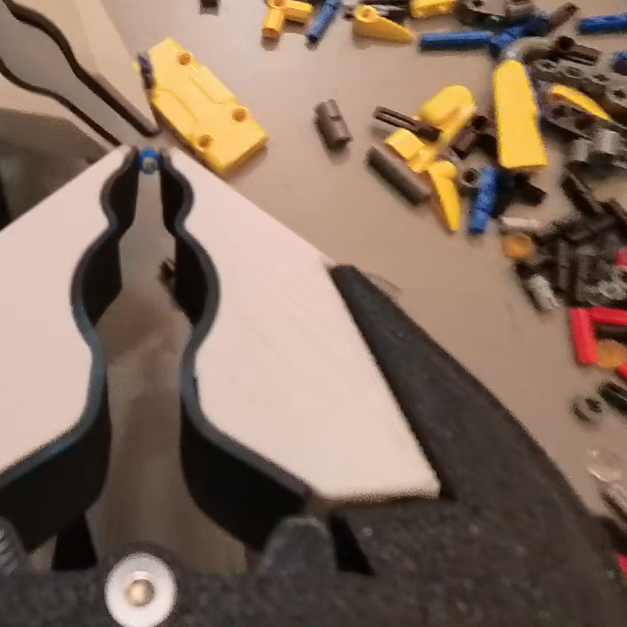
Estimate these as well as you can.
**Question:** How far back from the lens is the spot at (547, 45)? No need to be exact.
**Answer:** 22 centimeters.

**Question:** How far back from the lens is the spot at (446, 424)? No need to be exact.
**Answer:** 8 centimeters.

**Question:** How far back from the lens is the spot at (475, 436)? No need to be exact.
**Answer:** 8 centimeters.

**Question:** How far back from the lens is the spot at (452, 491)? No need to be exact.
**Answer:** 7 centimeters.

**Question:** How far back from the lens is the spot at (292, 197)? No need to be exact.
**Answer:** 21 centimeters.

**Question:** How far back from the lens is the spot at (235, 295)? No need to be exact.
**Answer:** 9 centimeters.

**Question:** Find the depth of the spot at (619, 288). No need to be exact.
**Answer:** 21 centimeters.

